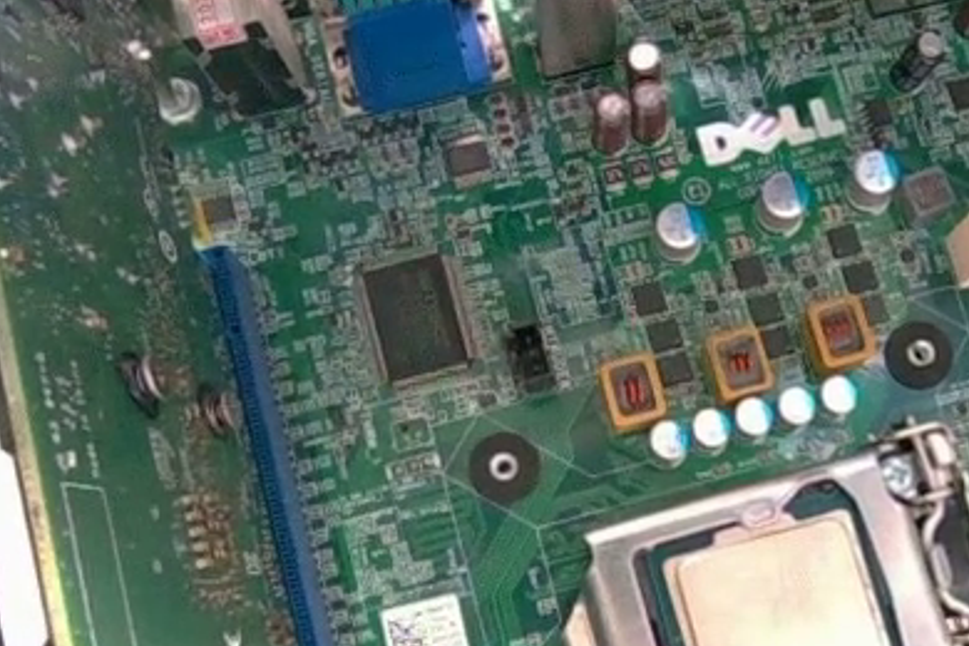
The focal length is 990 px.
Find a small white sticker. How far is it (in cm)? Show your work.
Position in the image: (423, 634)
Opposite edges: (387, 645), (462, 627)
Apparent size = √((462 - 387)² + (645 - 627)²) = 77 px
True size ≈ 1.3 cm
Distance from the camera = focal length × true size / apparent size = 990 × 1.3 / 77 = 16.7 cm
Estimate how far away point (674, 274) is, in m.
0.173
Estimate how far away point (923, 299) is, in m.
0.174
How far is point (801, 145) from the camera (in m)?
0.177
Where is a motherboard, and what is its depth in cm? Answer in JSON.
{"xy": [572, 455], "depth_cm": 16.8}
